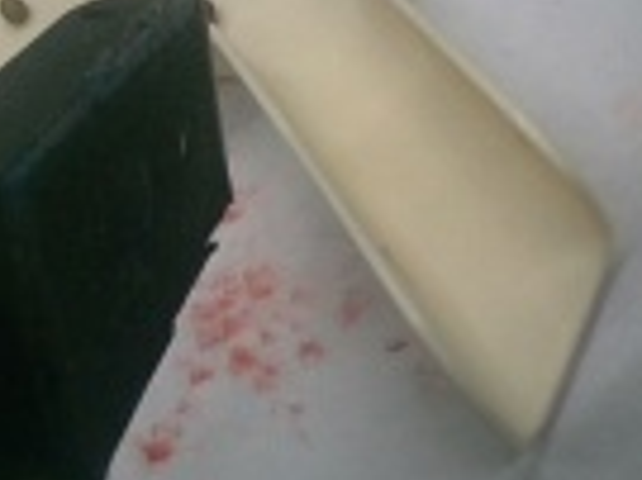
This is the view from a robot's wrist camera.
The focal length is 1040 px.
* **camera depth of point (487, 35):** 162 millimeters
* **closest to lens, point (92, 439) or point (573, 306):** point (92, 439)
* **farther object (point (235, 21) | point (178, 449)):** point (235, 21)
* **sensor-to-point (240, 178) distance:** 173 millimeters
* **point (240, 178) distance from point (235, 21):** 32 millimeters
